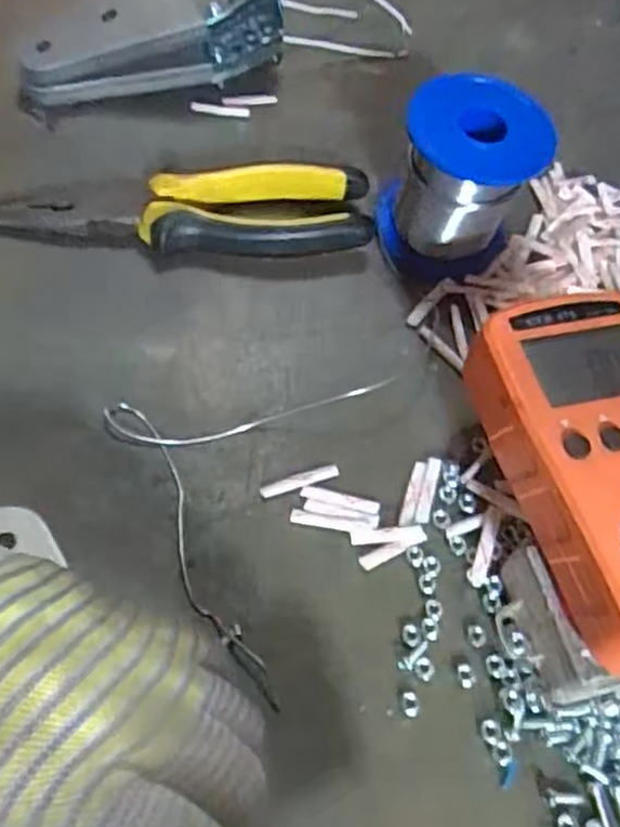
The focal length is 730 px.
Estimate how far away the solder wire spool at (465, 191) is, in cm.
32.2
